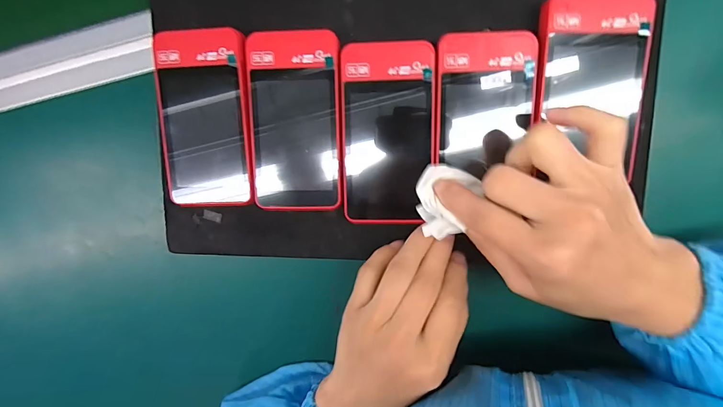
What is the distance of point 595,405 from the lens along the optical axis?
0.611 ft

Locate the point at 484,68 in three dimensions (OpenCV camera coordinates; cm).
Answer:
(7.9, -8.6, 23.5)

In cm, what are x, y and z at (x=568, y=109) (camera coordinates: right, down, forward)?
(11.2, -5.1, 19.9)

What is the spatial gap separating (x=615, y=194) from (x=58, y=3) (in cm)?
163.3

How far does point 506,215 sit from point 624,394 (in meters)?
0.107

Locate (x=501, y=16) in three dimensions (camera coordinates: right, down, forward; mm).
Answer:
(94, -125, 247)

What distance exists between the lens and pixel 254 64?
242 mm

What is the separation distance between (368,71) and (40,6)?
1.393 metres

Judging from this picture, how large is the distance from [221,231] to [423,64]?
18.9 cm

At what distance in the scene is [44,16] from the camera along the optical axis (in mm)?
1099

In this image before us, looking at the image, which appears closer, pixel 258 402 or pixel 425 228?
pixel 425 228

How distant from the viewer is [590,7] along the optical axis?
0.223m

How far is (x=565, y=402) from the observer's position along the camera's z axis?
192mm

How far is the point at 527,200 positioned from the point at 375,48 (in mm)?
134

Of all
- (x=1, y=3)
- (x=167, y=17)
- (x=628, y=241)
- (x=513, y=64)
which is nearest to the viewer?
(x=628, y=241)

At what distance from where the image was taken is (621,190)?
0.196m

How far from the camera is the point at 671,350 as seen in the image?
204 millimetres

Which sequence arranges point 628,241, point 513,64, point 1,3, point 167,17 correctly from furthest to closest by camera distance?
1. point 1,3
2. point 167,17
3. point 513,64
4. point 628,241

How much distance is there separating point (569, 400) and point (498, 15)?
23.6 cm

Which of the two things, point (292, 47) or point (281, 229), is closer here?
point (292, 47)

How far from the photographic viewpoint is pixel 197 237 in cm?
28.3

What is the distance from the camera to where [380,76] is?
9.49 inches

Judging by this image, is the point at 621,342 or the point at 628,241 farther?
the point at 621,342
